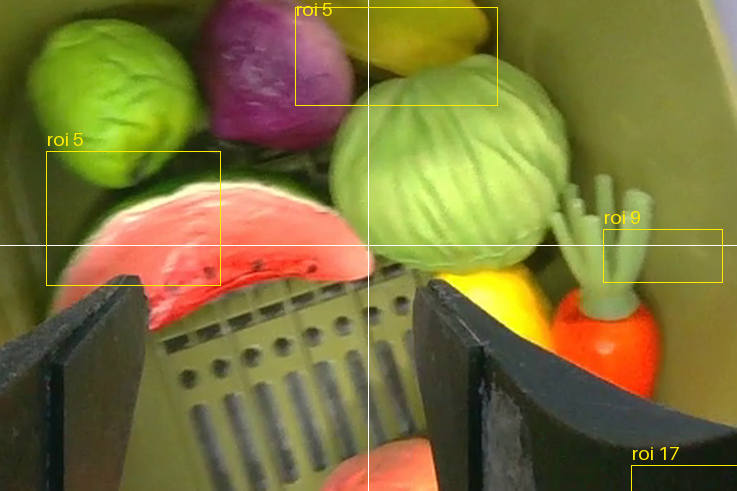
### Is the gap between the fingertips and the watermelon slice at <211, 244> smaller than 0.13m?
no

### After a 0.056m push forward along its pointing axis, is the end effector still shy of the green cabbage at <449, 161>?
yes

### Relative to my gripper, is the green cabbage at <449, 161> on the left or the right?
right

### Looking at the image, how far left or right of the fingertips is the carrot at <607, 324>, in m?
right by 0.126

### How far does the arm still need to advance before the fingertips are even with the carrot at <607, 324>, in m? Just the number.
0.068

